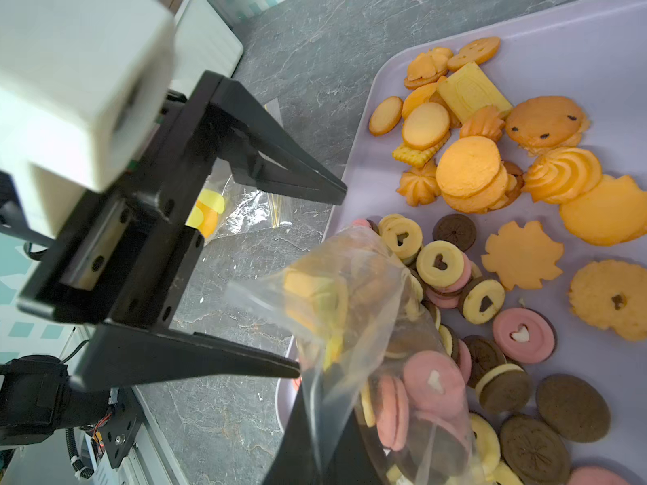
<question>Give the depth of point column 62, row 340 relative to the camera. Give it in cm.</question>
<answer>62.7</answer>
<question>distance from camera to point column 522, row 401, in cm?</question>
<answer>16.7</answer>
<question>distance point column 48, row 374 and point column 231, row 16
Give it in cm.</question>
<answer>79.0</answer>
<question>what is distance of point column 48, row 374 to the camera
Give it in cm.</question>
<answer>34.1</answer>
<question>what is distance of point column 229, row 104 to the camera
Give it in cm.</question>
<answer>13.0</answer>
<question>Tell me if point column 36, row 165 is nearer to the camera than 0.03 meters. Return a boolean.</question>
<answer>false</answer>
